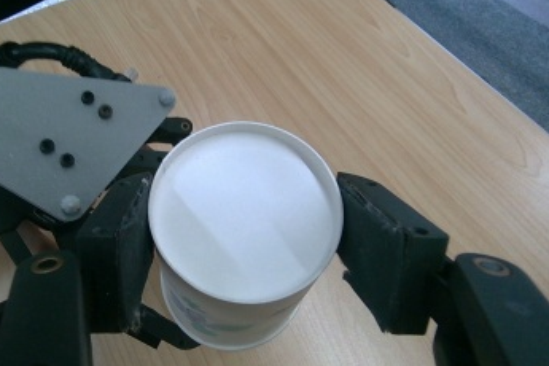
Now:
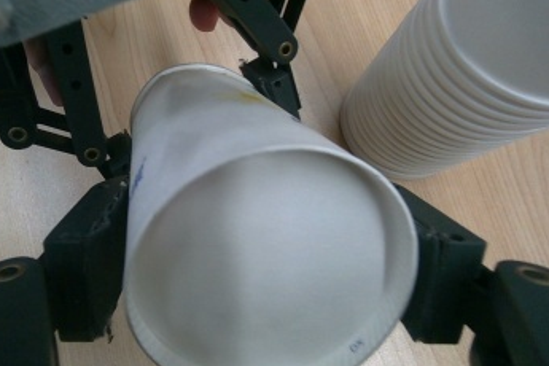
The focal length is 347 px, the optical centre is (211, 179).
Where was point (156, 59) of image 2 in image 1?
hidden
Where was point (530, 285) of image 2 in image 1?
on the gripper
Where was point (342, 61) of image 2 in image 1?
hidden
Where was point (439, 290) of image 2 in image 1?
on the gripper
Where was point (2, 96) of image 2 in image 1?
moved
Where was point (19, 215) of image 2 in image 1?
out of view
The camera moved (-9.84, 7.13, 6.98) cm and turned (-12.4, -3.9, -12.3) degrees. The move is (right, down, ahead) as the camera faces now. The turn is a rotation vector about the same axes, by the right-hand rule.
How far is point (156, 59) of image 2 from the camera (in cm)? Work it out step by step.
In image 1: hidden, so can't triangulate
Depth ≈ 22.8 cm
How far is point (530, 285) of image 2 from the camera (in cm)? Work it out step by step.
In image 1: it moves with the camera, so can't triangulate
Depth ≈ 5.7 cm
